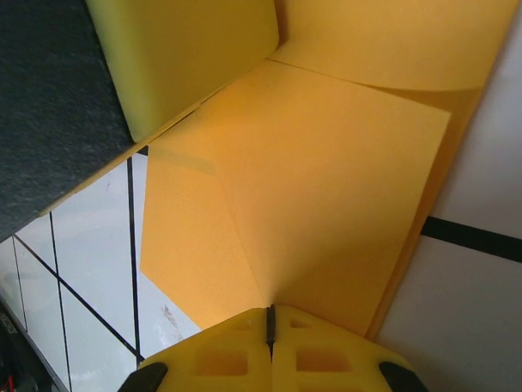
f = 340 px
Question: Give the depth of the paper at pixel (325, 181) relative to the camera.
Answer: approx. 0.078 m

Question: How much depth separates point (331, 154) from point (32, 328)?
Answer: approx. 0.221 m

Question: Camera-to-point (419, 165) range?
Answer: approx. 0.064 m

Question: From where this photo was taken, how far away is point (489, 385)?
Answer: approx. 0.062 m

